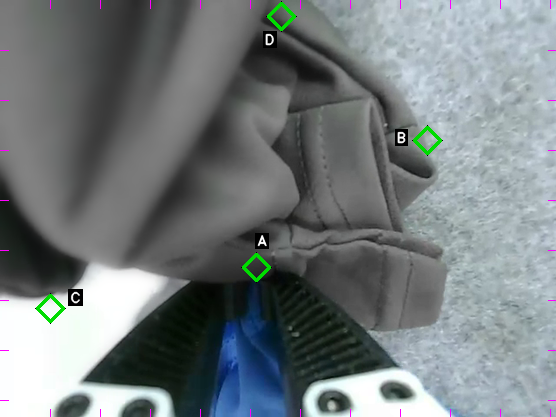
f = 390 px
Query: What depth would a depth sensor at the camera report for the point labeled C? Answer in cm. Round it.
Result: 13 cm
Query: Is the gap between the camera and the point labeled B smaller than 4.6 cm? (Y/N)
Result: N
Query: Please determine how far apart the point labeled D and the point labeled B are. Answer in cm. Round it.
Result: 5 cm
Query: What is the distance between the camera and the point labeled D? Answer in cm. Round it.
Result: 9 cm
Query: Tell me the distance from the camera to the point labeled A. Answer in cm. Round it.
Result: 11 cm
